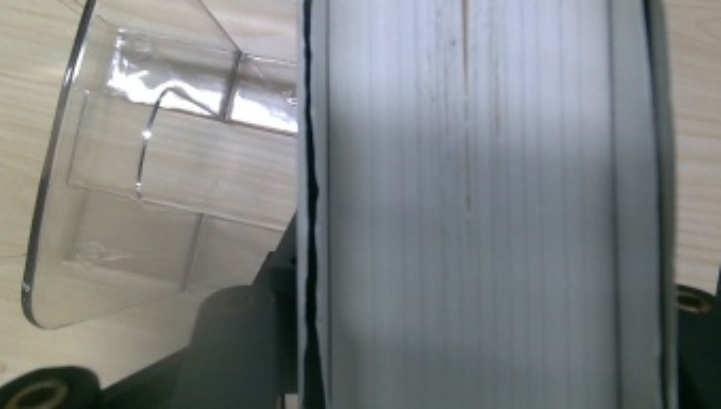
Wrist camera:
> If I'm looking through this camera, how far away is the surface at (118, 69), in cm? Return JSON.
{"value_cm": 27.5}
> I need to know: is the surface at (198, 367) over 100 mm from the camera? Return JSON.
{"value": false}
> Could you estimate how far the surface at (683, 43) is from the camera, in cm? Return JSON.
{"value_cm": 25.6}
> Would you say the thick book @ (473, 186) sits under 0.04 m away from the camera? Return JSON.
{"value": false}
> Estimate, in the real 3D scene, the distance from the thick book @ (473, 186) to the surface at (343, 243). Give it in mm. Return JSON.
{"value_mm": 19}
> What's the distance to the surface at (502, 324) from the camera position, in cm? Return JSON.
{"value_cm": 6.0}
